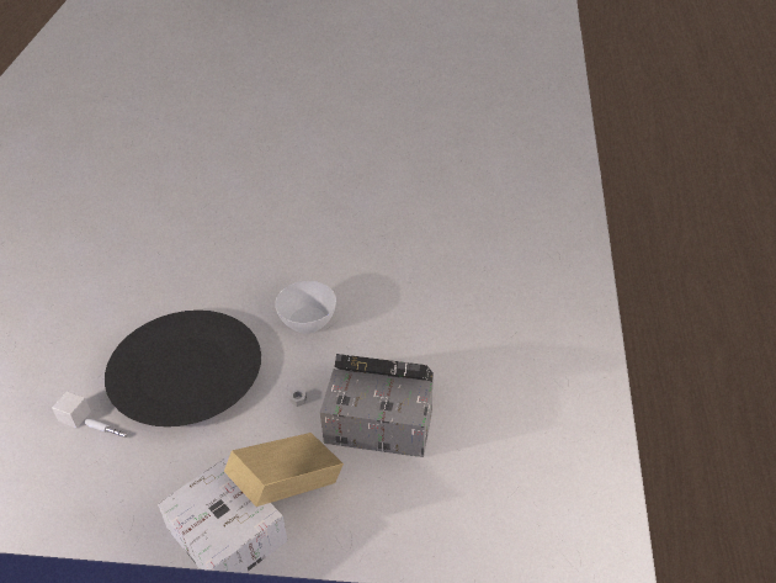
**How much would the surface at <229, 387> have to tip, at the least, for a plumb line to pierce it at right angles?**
About 15 degrees

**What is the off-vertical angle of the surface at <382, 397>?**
About 90 degrees

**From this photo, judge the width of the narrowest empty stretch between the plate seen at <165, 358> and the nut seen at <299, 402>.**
About 2 in

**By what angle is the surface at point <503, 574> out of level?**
About 0 degrees

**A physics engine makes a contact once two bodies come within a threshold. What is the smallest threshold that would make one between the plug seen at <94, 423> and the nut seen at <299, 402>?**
About 8 in

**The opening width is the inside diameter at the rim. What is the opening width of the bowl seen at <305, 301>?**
About 3 in

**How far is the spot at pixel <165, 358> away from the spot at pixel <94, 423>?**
About 5 in

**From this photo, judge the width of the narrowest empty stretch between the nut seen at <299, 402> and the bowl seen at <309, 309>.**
About 4 in

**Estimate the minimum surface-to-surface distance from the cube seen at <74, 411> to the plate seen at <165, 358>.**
About 1 in

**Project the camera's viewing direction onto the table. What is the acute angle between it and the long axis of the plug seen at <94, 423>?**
About 66 degrees

